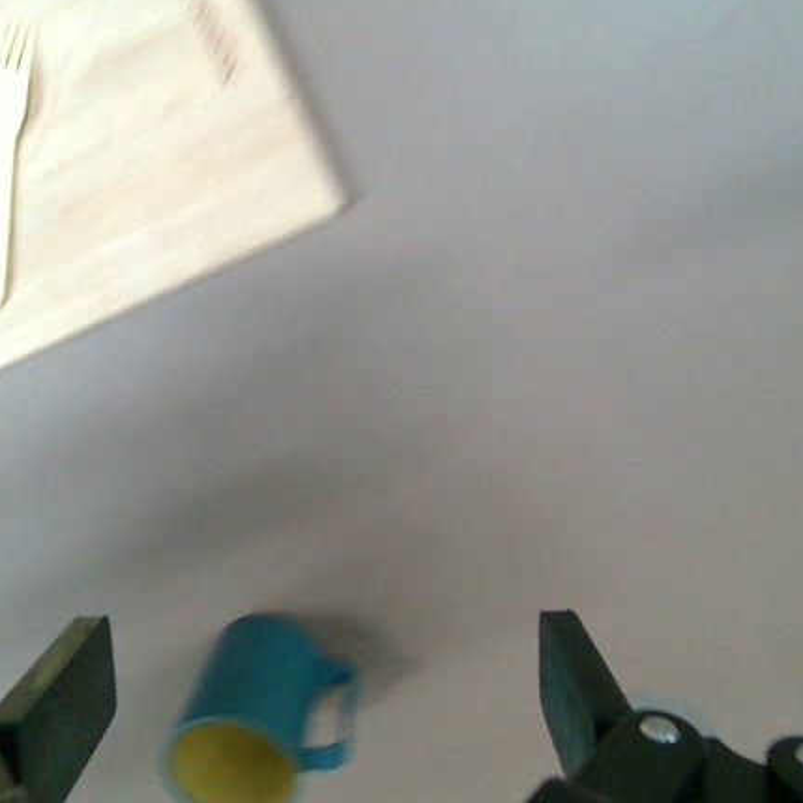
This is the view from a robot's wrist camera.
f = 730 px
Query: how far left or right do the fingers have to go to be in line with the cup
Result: Left by 7.3 cm.
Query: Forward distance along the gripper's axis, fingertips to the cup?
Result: 24.4 cm.
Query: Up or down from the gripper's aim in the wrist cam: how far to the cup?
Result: Down by 20.3 cm.
